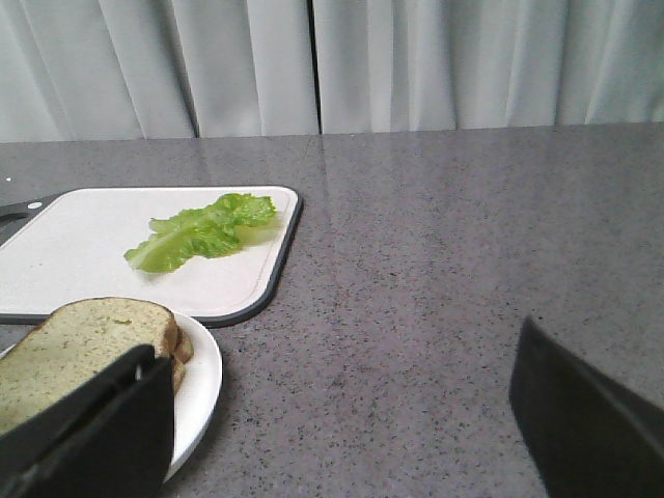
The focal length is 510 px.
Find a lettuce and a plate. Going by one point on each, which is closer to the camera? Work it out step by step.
Lettuce: at (202, 233), depth ≈ 51.0 cm
Plate: at (198, 389), depth ≈ 35.2 cm
Compare the depths: 35.2 < 51.0
Answer: plate
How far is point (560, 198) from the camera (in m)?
0.561
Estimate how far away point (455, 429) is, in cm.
32.2
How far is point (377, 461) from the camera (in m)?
0.307
